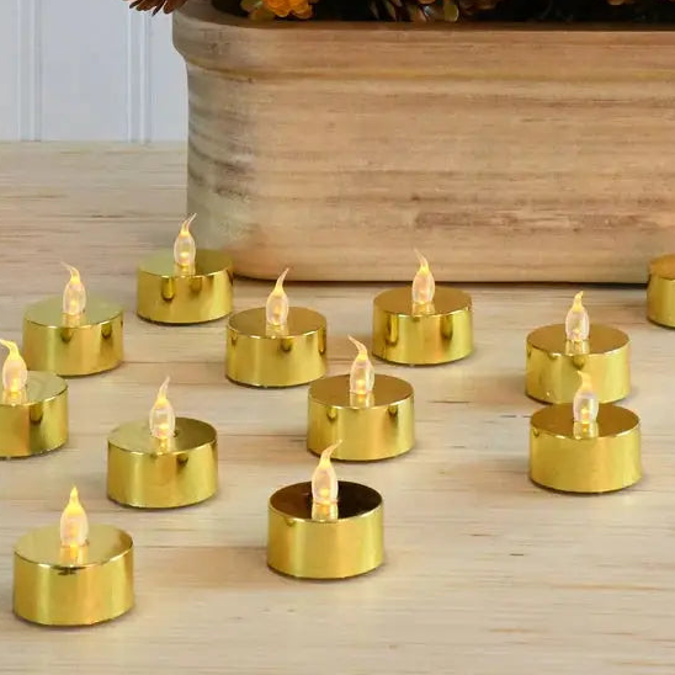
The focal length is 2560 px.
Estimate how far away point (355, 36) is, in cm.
104.0
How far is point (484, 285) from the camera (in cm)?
107.7
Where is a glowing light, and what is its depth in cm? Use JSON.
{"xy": [325, 487], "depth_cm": 79.7}
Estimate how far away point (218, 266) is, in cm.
104.2
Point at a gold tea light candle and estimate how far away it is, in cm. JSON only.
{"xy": [73, 572], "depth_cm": 76.4}
